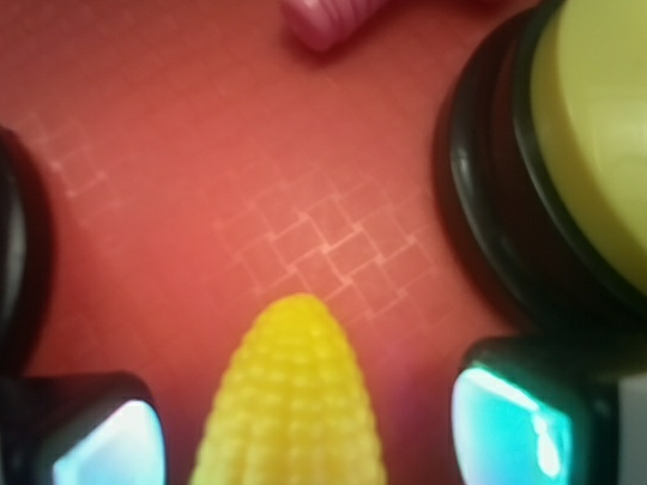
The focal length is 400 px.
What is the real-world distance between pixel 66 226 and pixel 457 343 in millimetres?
87

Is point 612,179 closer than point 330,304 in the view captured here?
Yes

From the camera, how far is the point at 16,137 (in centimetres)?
8.6

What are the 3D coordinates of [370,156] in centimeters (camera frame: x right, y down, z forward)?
(1.1, -1.9, 9.0)

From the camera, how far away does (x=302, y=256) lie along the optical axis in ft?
0.276

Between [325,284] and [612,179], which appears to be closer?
[612,179]

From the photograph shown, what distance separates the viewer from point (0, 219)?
6.9 cm

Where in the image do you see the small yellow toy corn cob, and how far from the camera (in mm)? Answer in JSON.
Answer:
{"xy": [288, 428], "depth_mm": 50}

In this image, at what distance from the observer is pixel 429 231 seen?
8.7cm

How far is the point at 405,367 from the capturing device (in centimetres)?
8.0

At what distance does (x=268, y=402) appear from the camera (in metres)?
0.052

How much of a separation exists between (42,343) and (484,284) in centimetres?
9.3

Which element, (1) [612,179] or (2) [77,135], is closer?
(1) [612,179]

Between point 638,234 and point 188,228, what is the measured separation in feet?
0.262

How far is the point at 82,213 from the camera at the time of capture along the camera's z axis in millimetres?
84

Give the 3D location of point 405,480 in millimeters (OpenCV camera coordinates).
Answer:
(16, 47, 75)

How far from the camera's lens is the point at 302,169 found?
0.088 m

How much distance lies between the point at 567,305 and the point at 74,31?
0.127 metres
